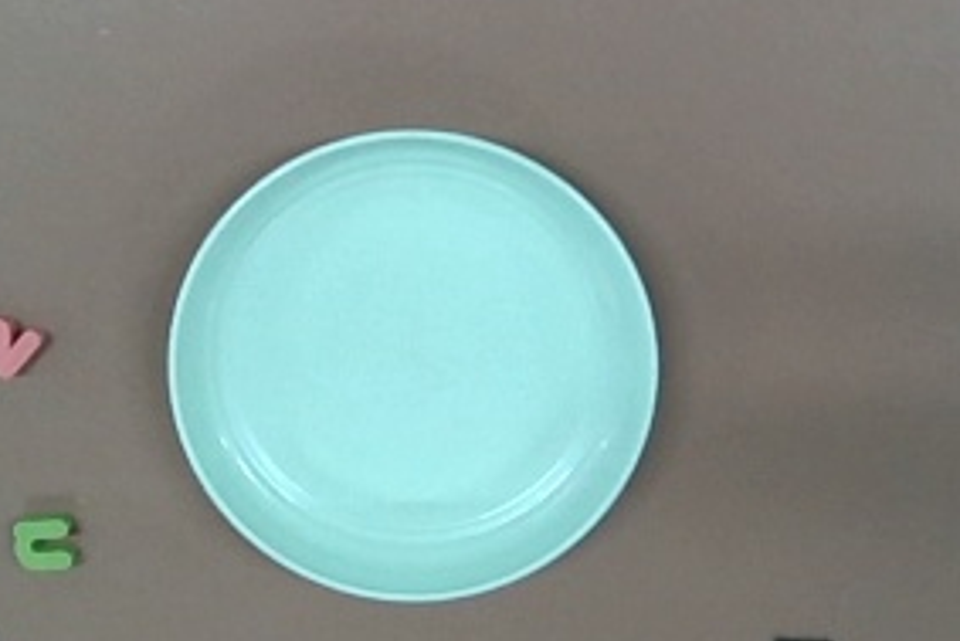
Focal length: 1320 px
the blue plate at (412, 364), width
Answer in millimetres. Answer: roughly 199 mm
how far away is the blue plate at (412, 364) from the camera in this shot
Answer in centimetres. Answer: roughly 55.6 cm
